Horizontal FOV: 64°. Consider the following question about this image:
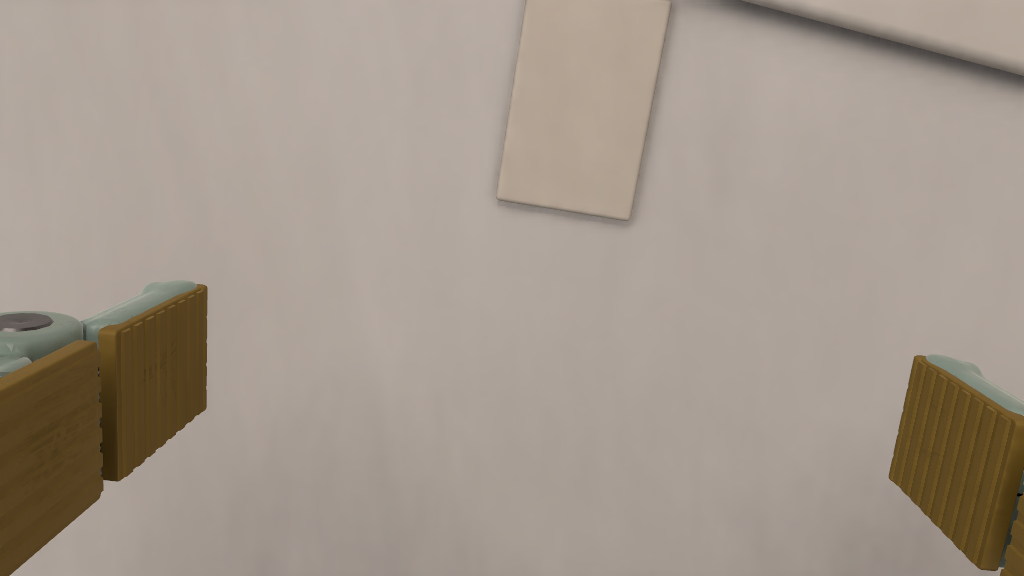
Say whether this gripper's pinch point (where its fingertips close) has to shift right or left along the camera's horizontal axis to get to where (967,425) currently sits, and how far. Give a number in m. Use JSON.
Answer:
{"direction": "right", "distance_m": 0.085}

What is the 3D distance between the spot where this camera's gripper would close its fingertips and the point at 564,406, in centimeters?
9.0

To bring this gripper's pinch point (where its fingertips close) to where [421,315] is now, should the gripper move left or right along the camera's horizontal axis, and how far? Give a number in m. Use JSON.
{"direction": "left", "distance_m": 0.041}

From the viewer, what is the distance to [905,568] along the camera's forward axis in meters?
0.295

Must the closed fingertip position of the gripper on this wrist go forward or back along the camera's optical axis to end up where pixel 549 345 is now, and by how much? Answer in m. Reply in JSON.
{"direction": "forward", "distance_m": 0.083}

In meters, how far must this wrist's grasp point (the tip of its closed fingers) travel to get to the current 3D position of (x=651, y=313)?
0.088

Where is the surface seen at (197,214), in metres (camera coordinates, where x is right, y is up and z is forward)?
(-0.106, 0.025, 0.276)

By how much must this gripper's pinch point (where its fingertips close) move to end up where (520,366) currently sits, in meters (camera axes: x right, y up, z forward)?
(-0.007, -0.004, 0.085)

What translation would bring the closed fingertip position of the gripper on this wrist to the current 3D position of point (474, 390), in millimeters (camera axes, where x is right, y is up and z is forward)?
(-23, -12, 87)

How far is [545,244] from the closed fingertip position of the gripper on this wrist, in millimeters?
84

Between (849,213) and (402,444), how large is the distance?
0.171 m

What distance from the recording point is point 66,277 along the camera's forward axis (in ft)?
0.927

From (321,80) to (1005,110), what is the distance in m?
0.218

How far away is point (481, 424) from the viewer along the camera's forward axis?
0.289 m

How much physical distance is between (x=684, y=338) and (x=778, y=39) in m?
0.101

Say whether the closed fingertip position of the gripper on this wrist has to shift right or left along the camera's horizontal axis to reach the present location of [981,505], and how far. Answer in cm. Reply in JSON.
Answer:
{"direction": "right", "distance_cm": 8.4}

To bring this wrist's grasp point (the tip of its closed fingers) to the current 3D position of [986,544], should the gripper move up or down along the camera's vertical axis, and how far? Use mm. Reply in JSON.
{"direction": "down", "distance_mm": 27}

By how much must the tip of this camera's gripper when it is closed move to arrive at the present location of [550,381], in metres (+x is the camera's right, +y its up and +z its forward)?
(0.004, -0.009, 0.086)

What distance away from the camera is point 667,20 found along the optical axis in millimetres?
254

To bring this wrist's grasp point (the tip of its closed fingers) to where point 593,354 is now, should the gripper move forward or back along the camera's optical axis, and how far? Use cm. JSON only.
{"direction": "forward", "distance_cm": 8.3}
